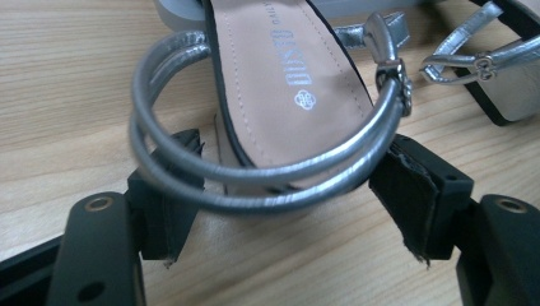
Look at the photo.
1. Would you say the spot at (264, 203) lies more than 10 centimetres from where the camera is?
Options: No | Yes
No
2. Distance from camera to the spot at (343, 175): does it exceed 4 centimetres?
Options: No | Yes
Yes
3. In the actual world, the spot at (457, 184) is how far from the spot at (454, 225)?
1.2 centimetres.
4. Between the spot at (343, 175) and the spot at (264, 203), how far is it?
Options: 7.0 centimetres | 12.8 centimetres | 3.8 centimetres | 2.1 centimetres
2.1 centimetres
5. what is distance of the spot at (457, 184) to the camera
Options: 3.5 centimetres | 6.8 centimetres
6.8 centimetres
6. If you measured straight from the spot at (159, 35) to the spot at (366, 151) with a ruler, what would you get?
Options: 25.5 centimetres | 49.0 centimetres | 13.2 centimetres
13.2 centimetres
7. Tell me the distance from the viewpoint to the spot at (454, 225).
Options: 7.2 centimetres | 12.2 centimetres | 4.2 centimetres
7.2 centimetres
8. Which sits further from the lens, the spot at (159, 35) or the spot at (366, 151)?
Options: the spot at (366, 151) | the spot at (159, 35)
the spot at (159, 35)
